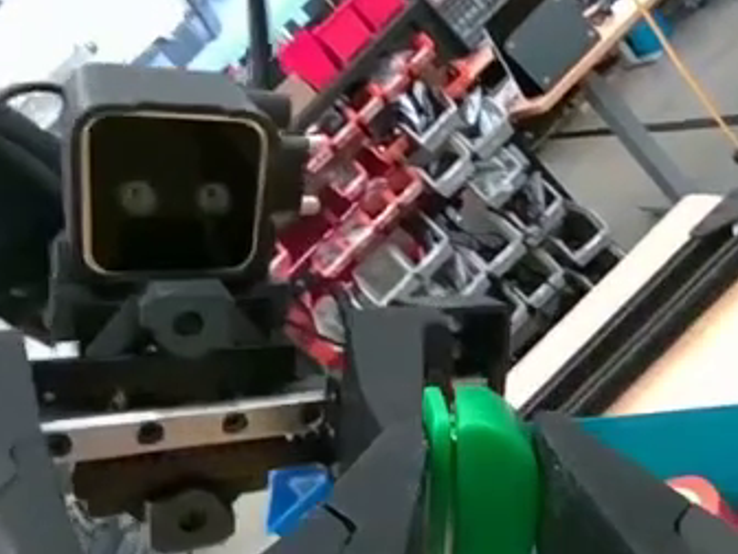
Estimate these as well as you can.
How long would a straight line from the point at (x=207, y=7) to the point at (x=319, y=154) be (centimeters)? Best guess: 256.2 centimeters.
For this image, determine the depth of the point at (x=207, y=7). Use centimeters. It's 426.6 centimeters away.
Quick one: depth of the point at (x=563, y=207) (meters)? About 2.175 meters from the camera.
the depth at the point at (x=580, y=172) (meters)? Its depth is about 3.585 meters.
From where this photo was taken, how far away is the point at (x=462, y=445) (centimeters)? Approximately 9.2 centimeters.
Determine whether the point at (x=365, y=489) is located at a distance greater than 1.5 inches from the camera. Yep
